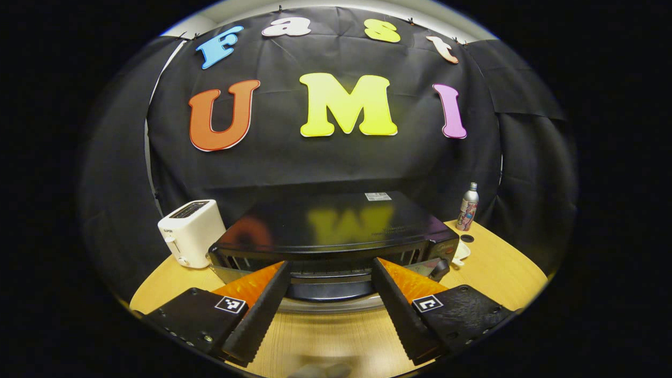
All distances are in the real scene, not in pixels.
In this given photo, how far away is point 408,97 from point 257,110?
54.6cm

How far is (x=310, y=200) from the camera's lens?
32.5cm

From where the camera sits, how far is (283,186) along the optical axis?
0.53 m

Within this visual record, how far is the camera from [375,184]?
0.57 metres

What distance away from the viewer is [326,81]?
477 mm

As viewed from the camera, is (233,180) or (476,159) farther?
(476,159)

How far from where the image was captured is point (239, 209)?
20.27 inches

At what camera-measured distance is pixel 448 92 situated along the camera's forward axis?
20.26 inches

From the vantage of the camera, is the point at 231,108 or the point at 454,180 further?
the point at 454,180

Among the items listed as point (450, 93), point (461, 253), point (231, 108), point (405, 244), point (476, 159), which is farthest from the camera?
point (476, 159)

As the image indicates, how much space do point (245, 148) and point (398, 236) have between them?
0.52m

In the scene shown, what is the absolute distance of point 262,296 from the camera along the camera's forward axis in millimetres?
79

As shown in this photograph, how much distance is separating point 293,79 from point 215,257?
0.61 meters

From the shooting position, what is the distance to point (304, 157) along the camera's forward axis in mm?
525

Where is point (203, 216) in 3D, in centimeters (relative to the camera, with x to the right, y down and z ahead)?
(-34.1, 8.0, 33.7)

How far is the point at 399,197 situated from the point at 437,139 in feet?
1.45

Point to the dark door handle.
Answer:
(329, 289)

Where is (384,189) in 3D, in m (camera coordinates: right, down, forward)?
(0.167, 0.000, 0.576)
